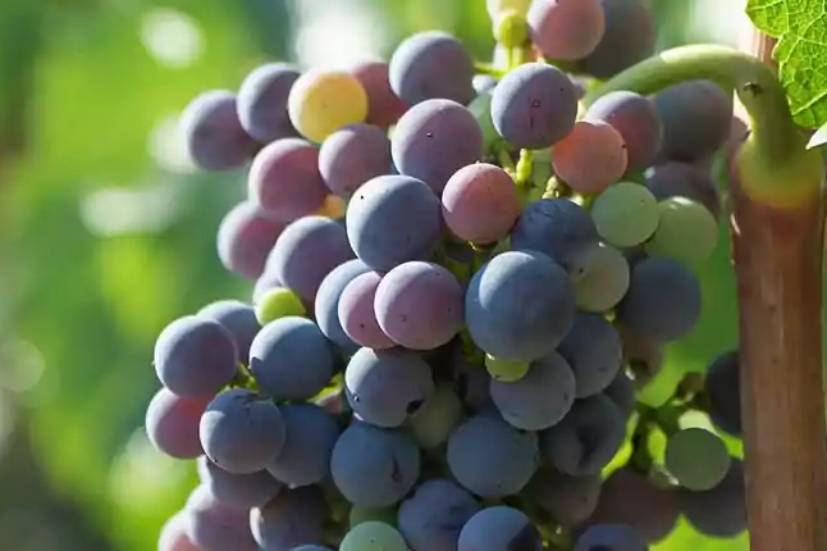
I'm curious how wide the grape near x=519, y=306 is. I need it in m. Number only.
0.013
depth of the grape near x=519, y=306
I need it in m. Number only.
0.313
